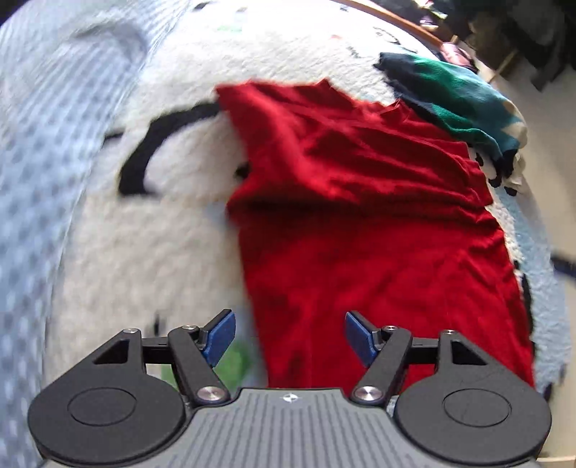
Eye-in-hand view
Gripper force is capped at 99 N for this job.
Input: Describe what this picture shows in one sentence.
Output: A robot gripper with two dark grey and blue fingers is positioned over a partly folded red cloth lying on a white patterned fabric, with a teal and blue bundle of cloth beyond it.
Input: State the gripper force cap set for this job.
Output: 99 N
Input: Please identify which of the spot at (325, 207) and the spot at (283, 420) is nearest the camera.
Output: The spot at (283, 420)
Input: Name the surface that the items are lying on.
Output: A white patterned fabric
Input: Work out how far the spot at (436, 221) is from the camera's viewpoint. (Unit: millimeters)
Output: Around 255 mm
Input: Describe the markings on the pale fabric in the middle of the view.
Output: Bold black shapes
